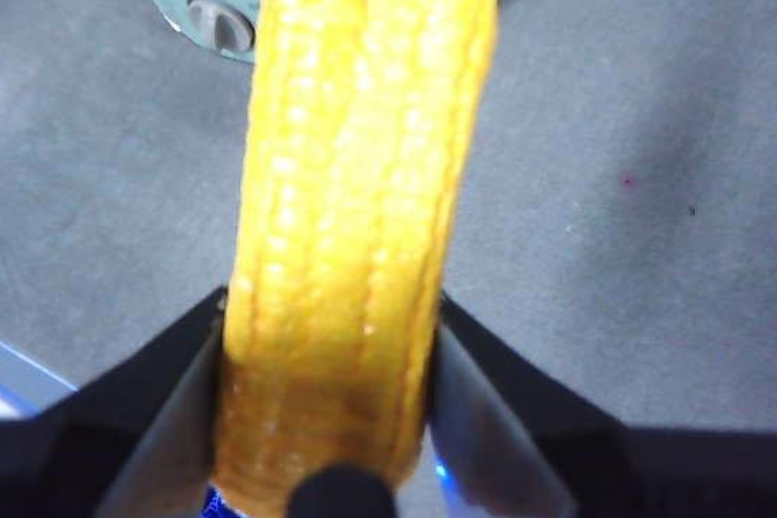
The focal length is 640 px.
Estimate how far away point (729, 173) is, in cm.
36.7
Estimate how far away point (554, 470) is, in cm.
7.4
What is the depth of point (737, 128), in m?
0.38
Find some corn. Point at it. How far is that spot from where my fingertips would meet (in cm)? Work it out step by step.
Where the fingertips would meet: at (339, 331), depth ≈ 12.3 cm
Corn: at (358, 166), depth ≈ 9.7 cm
Forward = object depth - fingertip depth = 9.7 - 12.3 = -2.6 cm
Right of the fingertips ≈ 0.3 cm
Down from the fingertips ≈ -3.1 cm
Distance = √(forward² + right² + down²) = √((-2.6)² + 0.3² + (-3.1)²) = 4.1 cm
